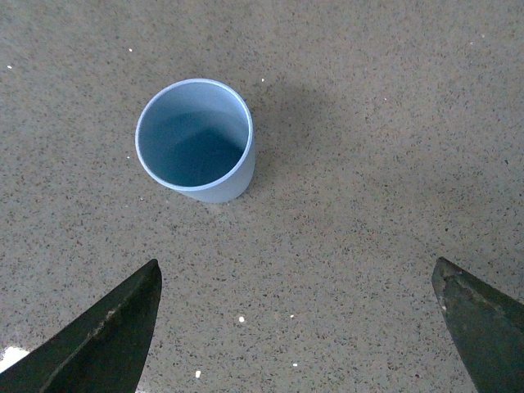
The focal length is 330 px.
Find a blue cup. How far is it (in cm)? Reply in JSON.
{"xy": [193, 137], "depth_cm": 27.4}
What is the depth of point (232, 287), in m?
0.29
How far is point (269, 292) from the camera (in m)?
0.29
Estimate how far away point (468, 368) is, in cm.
8.4
